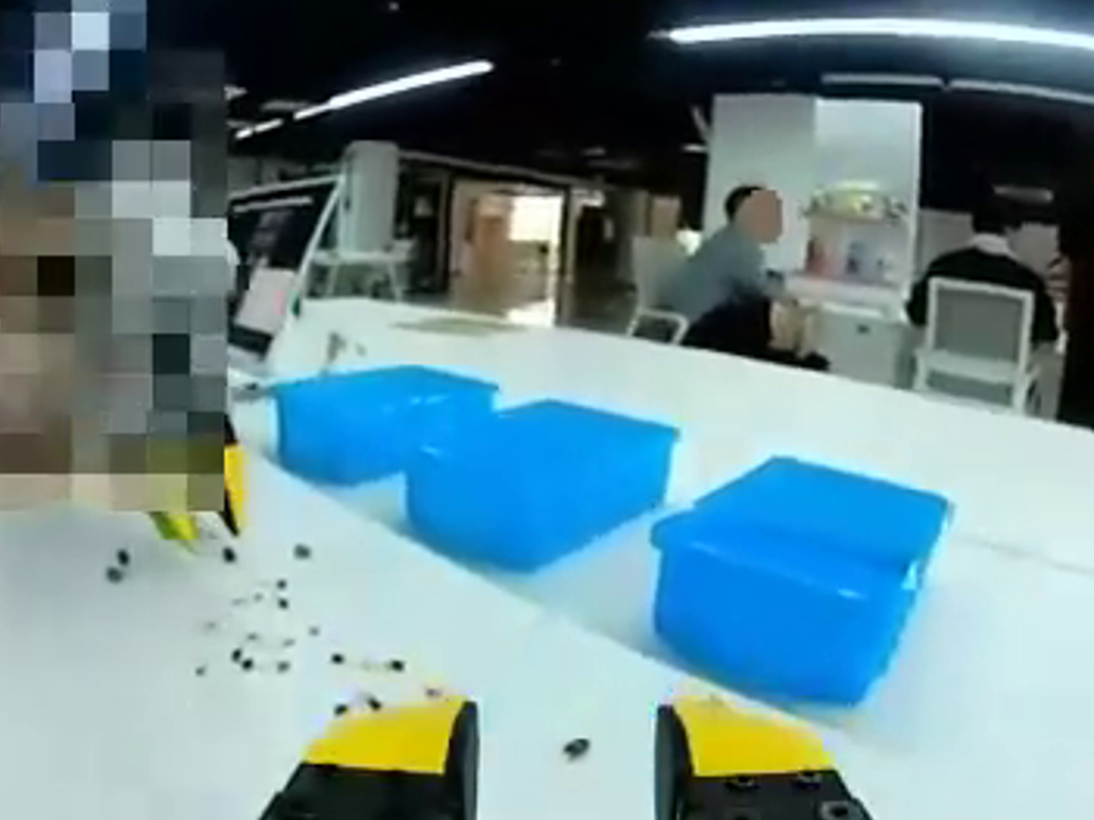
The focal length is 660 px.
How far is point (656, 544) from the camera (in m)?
0.291
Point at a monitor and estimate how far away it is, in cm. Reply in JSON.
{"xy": [275, 219], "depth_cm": 76.2}
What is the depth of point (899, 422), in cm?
76.2
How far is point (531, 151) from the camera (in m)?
4.517
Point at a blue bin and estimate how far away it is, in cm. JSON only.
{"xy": [525, 484], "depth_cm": 34.5}
